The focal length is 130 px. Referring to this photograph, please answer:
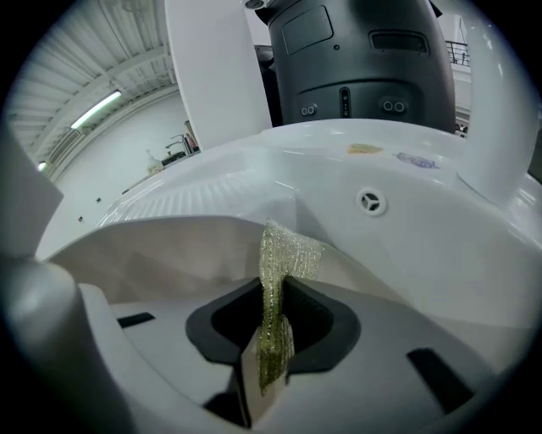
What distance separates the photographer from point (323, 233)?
0.488 feet

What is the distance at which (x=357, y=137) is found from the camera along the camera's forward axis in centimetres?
13.3

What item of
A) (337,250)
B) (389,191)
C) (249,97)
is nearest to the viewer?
(389,191)

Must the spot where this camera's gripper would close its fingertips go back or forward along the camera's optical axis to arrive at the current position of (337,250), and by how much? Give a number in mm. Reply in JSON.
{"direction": "forward", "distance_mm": 26}

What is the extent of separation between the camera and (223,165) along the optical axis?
0.893 feet

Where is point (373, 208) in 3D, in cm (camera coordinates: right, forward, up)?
(8.5, 9.4, 0.6)

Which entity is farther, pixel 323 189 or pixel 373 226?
pixel 323 189

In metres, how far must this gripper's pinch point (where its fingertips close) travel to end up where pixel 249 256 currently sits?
0.038

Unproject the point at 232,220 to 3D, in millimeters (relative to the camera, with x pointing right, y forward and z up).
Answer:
(-48, 145, -6)

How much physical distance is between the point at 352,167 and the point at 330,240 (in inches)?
3.30

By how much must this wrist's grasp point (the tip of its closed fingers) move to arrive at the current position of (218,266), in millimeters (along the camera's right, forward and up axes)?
(-53, 23, -3)

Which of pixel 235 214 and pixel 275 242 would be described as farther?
pixel 235 214

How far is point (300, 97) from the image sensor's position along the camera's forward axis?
0.303m

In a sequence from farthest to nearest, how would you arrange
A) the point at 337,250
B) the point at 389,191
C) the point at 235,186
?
the point at 235,186 > the point at 337,250 > the point at 389,191

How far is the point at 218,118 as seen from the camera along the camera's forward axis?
290mm

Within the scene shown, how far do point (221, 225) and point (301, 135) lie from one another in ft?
0.680

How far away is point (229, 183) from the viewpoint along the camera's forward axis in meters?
0.232

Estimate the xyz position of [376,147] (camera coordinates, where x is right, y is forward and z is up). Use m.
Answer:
(0.110, 0.107, 0.073)

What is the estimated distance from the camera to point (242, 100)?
296 mm

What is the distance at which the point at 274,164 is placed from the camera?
0.683 feet

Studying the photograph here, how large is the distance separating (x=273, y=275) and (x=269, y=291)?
0.013 metres

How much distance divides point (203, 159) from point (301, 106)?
1.075ft

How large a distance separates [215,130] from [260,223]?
0.323m

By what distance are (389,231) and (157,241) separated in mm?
202

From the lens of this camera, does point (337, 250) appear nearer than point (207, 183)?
Yes

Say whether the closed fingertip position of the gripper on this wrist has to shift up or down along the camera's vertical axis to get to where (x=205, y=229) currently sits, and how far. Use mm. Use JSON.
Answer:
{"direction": "up", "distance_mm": 39}

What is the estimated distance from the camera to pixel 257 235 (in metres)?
0.145
